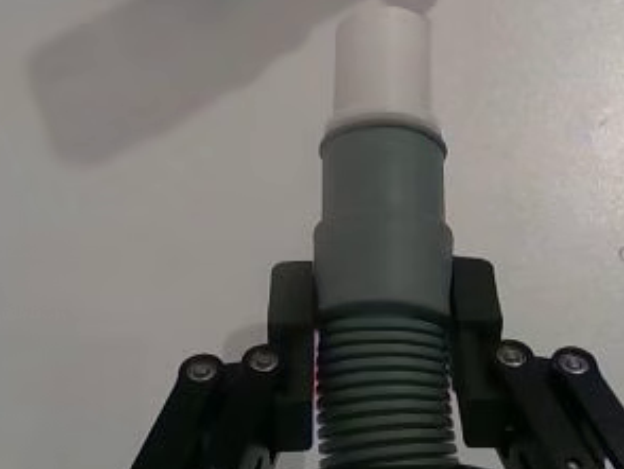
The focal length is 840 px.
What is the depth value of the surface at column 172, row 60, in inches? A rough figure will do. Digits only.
11

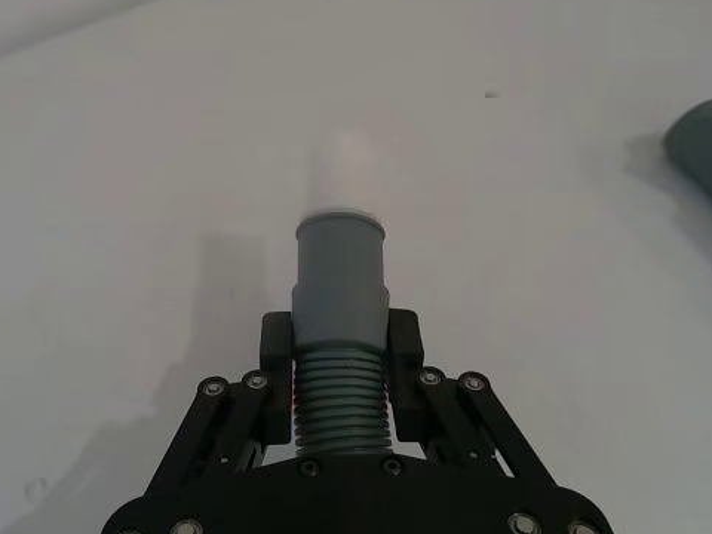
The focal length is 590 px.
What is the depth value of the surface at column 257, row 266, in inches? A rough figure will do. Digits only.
9

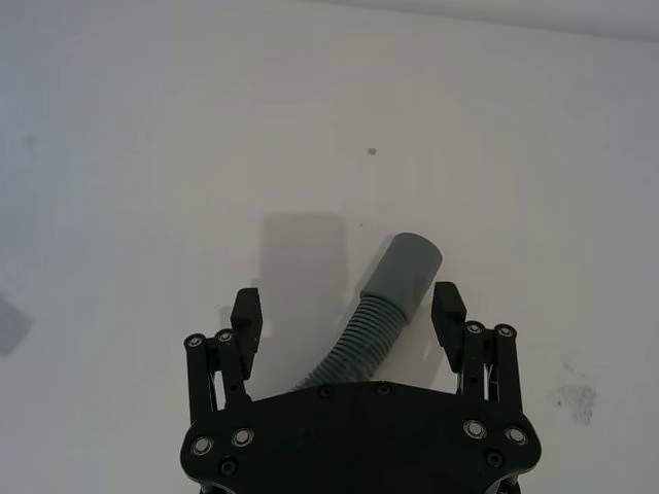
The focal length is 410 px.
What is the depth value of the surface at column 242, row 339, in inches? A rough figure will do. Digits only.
6

